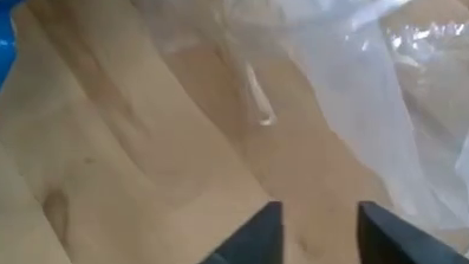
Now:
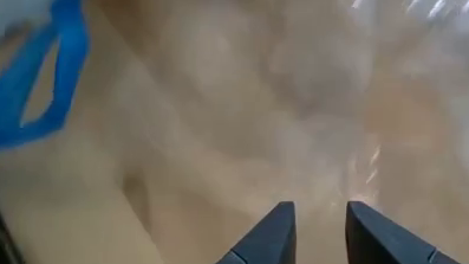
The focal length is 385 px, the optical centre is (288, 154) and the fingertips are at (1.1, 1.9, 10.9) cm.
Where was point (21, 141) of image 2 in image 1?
out of view
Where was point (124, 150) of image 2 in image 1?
[48, 165]
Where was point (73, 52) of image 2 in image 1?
out of view
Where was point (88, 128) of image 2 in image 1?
[10, 140]
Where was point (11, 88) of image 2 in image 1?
out of view
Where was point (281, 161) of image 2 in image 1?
[210, 180]
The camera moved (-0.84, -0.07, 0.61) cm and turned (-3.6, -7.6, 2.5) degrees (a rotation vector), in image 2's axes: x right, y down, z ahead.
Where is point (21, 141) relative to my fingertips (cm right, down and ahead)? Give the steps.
Match in image 1: out of view, so can't triangulate
Depth ≈ 15.5 cm
Right of the camera ≈ -10.9 cm
Down from the camera ≈ -0.5 cm
From the fingertips = (right, down, depth) - fingertips = (-10.9, -0.5, 15.5) - (1.1, 1.9, 10.9) = (-12.0, -2.4, 4.6) cm
Between the fingers? no
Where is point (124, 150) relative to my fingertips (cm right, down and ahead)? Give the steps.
Match in image 1: (48, 165)
Lens distortion: small, but the shift is too small to rely on once the turn is undone
Depth ≈ 19.0 cm
Right of the camera = (x - centre x) × depth / focal length = (124 - 288) × 19.0 / 385 = -8.1 cm
Down from the camera = (y - centre y) × depth / focal length = (150 - 154) × 19.0 / 385 = -0.2 cm
From the fingertips = (right, down, depth) - fingertips = (-8.1, -0.2, 19.0) - (1.1, 1.9, 10.9) = (-9.2, -2.1, 8.1) cm
Between the fingers? no
